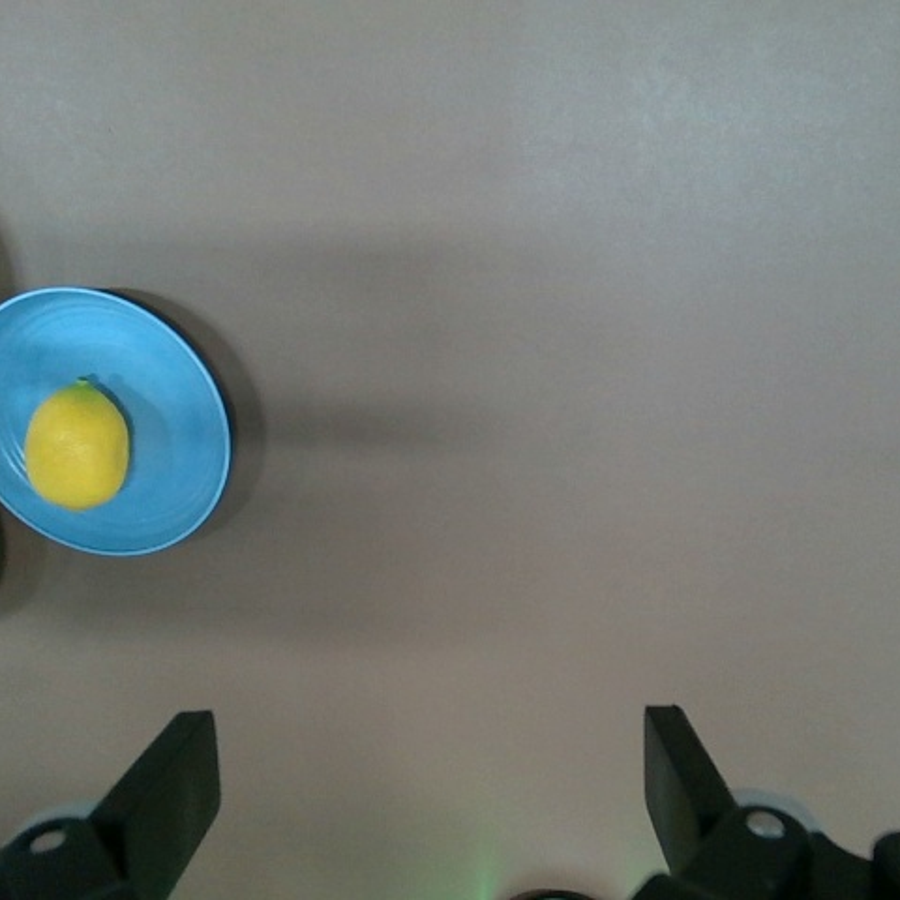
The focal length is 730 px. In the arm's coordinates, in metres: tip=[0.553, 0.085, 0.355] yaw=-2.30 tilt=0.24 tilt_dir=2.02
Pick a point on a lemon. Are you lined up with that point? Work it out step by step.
Lemon: at (77, 439)
Spot straight below the gripper: (507, 368)
Error right in the picture ≈ -0.281 m
Error up in the picture ≈ -0.037 m
Picture right, in the arm's axes = (cos(yaw), sin(yaw)) = (cos(-2.30), sin(-2.30)) = (-0.666, -0.746)
Picture up, in the arm's axes = (-sin(yaw), cos(yaw)) = (0.746, -0.666)
Move = error right · picture right + error up · picture up = -0.281 · (-0.666, -0.746) + (-0.037) · (0.746, -0.666) = (0.160, 0.234) m
Target = tip + move = (0.553, 0.085) + (0.160, 0.234) = (0.713, 0.319) m
Distance to move = √(0.160² + 0.234²) = 0.283 m
Lined up (within 0.02 m)? 0.283 ≥ 0.02, so no
